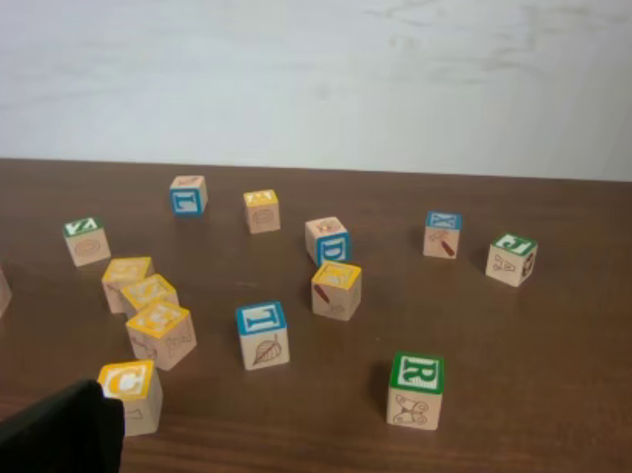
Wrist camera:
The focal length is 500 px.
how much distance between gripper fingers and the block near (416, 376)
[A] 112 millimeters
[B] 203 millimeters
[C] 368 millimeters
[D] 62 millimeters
[B]
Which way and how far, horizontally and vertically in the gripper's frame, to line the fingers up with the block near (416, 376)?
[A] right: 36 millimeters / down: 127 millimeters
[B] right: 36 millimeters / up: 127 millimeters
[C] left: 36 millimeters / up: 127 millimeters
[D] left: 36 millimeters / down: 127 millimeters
[A]
